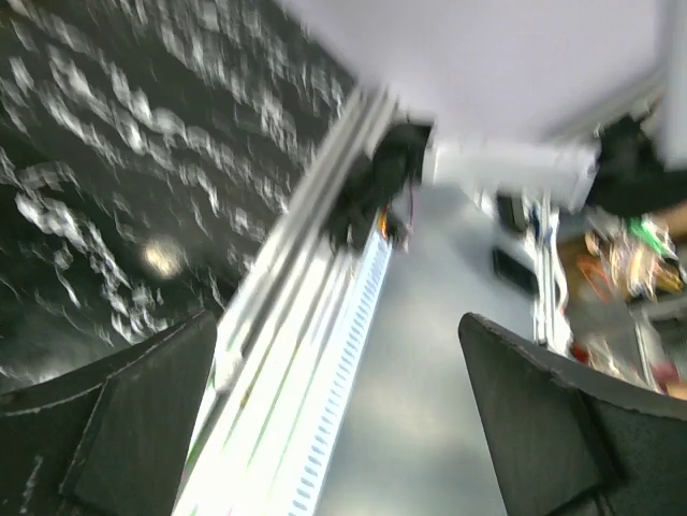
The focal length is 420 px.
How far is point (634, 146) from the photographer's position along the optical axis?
453mm

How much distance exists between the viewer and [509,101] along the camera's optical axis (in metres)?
0.78

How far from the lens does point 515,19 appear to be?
677 millimetres

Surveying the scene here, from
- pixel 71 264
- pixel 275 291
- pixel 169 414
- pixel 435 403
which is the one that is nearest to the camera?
pixel 169 414

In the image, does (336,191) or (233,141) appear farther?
(336,191)

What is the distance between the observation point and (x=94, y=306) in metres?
0.36

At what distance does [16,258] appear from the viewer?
0.34m

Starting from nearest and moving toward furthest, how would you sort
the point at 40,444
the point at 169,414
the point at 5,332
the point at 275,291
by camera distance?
the point at 40,444
the point at 169,414
the point at 5,332
the point at 275,291

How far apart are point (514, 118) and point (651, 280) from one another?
229.7 centimetres

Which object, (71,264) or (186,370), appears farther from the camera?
(71,264)

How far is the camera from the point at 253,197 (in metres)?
0.52

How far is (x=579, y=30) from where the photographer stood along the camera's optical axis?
2.177 ft

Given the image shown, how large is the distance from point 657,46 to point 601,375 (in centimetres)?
80.8

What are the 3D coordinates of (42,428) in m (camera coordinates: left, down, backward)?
(0.046, 0.025, -0.063)

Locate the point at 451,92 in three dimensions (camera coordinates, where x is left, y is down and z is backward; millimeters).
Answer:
(-204, -324, -798)

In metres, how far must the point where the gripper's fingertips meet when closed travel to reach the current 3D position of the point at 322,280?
0.39

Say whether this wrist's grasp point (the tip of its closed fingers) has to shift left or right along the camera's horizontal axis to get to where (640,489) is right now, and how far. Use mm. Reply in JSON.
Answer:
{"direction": "right", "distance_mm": 46}

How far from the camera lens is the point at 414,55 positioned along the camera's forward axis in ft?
2.51

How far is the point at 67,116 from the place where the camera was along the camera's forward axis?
1.349 ft

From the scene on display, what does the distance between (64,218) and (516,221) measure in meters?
0.83

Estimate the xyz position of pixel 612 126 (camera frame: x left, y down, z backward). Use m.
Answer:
(-0.318, -0.161, -0.493)

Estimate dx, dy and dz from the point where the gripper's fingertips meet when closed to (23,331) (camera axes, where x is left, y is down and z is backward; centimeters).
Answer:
(25.0, 3.5, -17.5)

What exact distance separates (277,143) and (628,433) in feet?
1.88

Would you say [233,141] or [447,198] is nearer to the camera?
[233,141]

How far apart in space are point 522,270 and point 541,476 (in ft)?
2.80

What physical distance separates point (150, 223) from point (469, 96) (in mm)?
635

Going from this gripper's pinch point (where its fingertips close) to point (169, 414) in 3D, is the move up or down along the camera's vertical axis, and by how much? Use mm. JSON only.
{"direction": "down", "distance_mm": 20}
